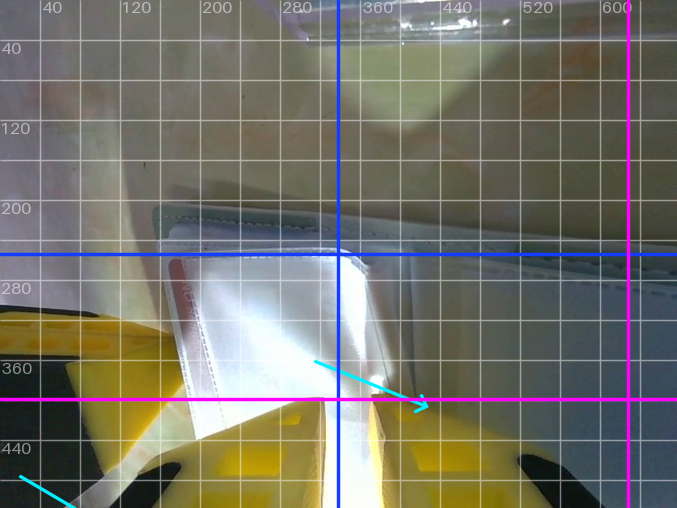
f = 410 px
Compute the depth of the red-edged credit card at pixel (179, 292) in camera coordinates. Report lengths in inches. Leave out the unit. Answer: 4.5
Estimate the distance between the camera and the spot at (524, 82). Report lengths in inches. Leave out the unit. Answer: 2.5
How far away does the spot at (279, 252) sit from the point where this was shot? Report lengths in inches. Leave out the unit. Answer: 3.6
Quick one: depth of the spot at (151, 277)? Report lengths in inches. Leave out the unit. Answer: 5.8
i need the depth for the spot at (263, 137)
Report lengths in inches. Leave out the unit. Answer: 3.8
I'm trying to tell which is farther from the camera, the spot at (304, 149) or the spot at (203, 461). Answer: spot at (304, 149)
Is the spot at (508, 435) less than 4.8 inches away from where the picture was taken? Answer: yes
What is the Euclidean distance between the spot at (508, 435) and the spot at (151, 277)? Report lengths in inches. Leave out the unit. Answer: 4.9
